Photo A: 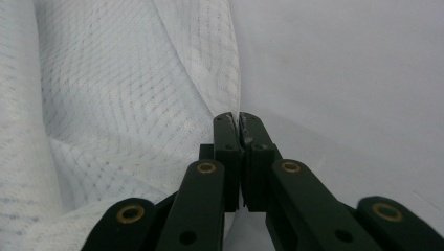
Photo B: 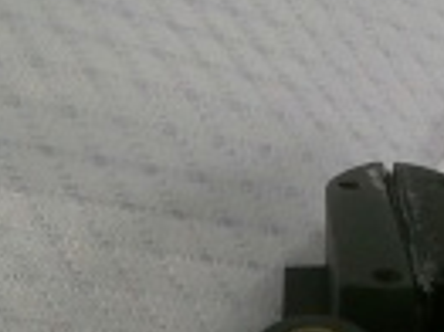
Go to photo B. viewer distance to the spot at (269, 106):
6.0 inches
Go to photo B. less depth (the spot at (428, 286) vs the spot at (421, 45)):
The spot at (428, 286)
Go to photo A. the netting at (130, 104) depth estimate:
4.7 inches
